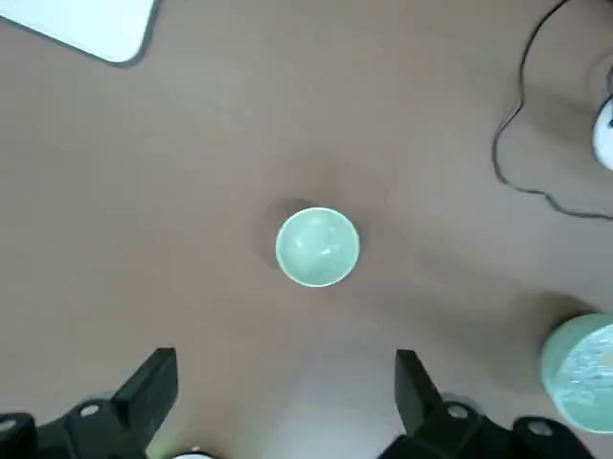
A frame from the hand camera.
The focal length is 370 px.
Side to side, the width of the small green bowl is about 127 millimeters.
The small green bowl appears at a camera distance of 587 millimeters.
The worktop sits 555 millimeters from the camera.
The distance of the small green bowl at (317, 248) from the worktop at (191, 143) is about 249 millimeters.
